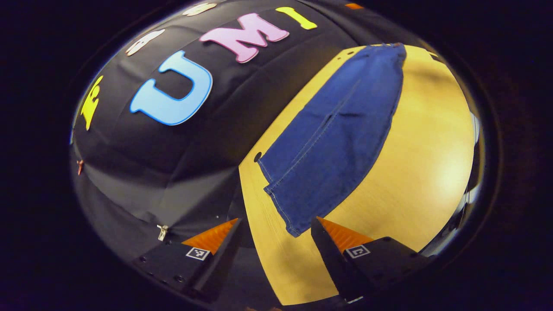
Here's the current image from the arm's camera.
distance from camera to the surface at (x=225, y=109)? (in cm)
~53.6 cm

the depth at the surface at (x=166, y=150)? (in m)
~0.476 m

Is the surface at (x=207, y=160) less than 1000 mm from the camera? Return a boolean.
True

